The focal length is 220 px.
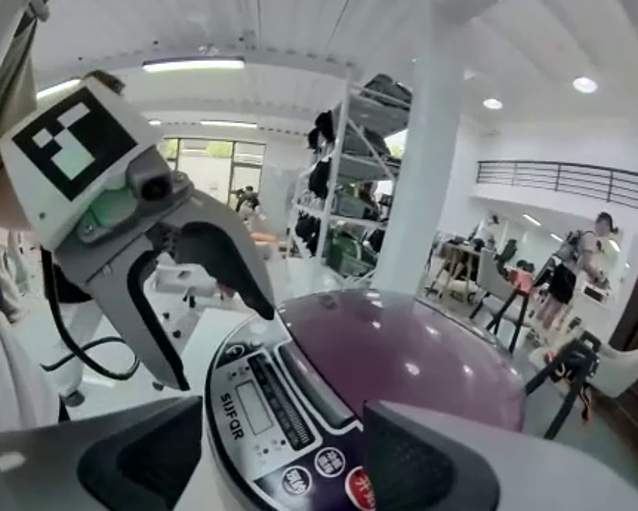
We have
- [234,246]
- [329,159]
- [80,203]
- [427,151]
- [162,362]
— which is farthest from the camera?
[329,159]

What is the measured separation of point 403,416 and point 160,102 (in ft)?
18.453

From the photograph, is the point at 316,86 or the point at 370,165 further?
the point at 316,86

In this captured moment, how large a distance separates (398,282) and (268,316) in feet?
4.765

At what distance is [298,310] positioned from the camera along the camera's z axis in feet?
0.722

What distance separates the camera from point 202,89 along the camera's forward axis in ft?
10.532

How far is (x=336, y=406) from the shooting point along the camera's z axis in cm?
12.2

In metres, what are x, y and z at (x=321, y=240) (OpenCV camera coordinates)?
(0.022, -0.104, 1.573)

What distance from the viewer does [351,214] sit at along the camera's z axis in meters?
1.647

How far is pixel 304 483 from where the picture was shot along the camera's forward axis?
7.9 centimetres

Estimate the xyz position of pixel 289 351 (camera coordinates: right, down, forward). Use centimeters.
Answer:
(-2.2, 7.6, 16.5)

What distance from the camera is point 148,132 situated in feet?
0.340

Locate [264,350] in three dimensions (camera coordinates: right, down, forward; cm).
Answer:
(-4.4, 7.7, 16.7)

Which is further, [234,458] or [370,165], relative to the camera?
[370,165]

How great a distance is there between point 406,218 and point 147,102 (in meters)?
5.222

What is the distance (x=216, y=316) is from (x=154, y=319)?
51.9cm

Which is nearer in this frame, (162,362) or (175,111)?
(162,362)

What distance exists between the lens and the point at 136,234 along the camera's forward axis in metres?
0.111

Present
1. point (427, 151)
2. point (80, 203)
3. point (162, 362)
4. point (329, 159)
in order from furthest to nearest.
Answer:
point (329, 159)
point (427, 151)
point (162, 362)
point (80, 203)

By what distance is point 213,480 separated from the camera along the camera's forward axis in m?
0.170

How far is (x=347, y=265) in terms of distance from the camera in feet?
5.470

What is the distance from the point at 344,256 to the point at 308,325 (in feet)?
4.810

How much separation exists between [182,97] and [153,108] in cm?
75.8
